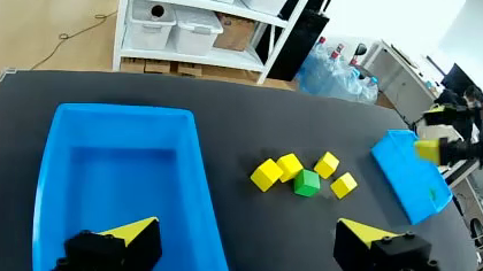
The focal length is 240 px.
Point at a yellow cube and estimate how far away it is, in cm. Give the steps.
Position in the image: (267, 173)
Endpoints: (256, 184), (276, 164)
Apparent size = √((276 − 256)² + (184 − 164)²) = 28 px
Real size ≈ 4.1 cm
Distance = focal length × real size ÷ apparent size = 240 × 4.1 ÷ 28 = 35.1 cm
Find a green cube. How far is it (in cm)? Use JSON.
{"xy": [306, 180], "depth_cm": 35.4}
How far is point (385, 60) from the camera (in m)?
2.579
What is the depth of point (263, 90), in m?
0.519
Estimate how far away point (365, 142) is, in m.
0.561
